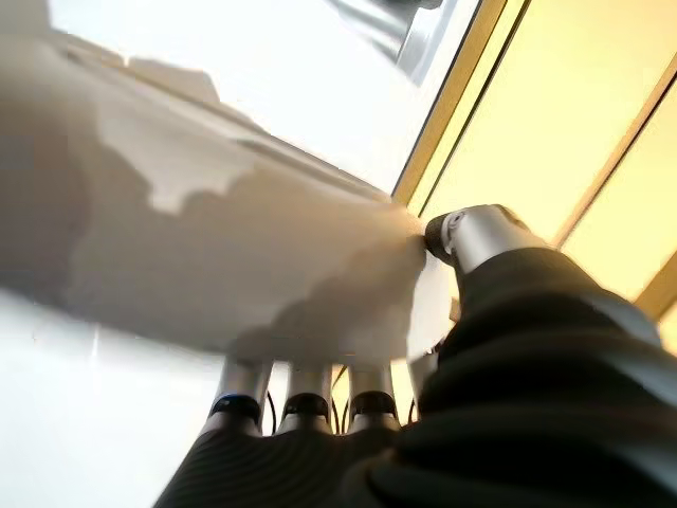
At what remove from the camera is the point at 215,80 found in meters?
0.216

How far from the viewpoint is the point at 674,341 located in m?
0.452

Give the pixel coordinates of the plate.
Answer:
(213, 255)

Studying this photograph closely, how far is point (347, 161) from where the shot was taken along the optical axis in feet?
1.364

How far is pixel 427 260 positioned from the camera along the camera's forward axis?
0.106 metres

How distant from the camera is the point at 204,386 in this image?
0.381 meters

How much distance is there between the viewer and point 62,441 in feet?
0.862
